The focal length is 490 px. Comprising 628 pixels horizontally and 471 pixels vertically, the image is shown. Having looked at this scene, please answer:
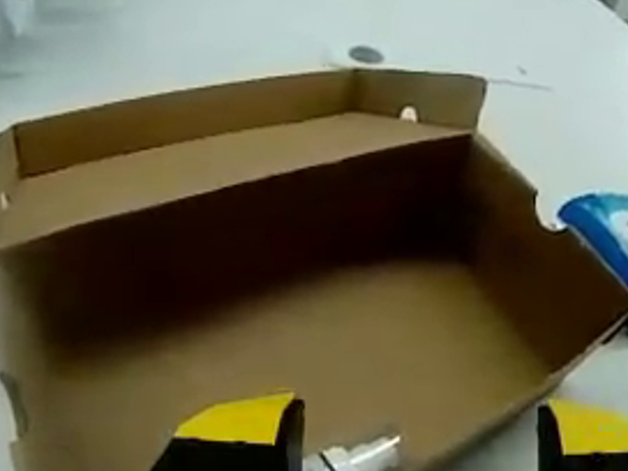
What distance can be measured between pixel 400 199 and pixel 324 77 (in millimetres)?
151

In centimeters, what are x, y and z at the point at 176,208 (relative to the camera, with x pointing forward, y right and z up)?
(23.1, -6.7, 1.1)

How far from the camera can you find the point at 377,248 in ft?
1.084

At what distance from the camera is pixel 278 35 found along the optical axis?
52.8 cm

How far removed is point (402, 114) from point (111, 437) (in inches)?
11.87

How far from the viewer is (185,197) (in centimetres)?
23.0

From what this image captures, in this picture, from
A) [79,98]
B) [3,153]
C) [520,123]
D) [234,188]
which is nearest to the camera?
[234,188]

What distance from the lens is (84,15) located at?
520 millimetres

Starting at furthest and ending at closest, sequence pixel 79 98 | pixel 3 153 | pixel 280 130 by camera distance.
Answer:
pixel 79 98
pixel 280 130
pixel 3 153

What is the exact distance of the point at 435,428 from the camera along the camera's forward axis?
249mm

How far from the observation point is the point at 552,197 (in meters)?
0.398

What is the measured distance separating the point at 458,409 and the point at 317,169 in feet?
0.510

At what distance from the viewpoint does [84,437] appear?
22.4cm

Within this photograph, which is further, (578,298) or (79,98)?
(79,98)

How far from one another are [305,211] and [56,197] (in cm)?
14.9

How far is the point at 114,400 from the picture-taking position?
0.242m

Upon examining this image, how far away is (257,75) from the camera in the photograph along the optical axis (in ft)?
1.529

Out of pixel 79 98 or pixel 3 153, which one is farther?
pixel 79 98

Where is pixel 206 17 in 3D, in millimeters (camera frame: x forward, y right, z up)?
(540, -141, 256)

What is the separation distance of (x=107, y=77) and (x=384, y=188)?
316mm

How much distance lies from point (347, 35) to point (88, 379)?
469 mm

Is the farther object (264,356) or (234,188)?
(264,356)

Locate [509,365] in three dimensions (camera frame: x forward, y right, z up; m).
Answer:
(0.277, 0.117, -0.084)
